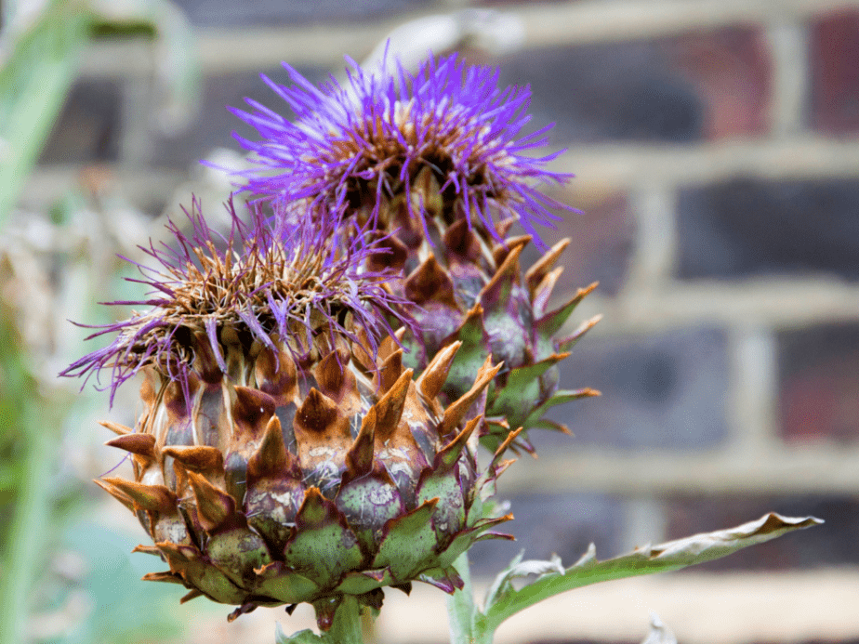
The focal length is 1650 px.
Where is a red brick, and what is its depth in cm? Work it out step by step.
Location: (651, 88)
Edges: (505, 81), (769, 85)
Size in the image = sqrt((769 - 505)**2 + (85 - 81)**2) = 264 px
True size ~ 17.1 cm
Distance from the camera = focal length * true size / size in the image = 1650 * 17.1 / 264 = 106.9 cm
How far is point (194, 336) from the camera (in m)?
0.518
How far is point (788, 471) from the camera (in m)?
1.023
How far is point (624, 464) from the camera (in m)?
1.053
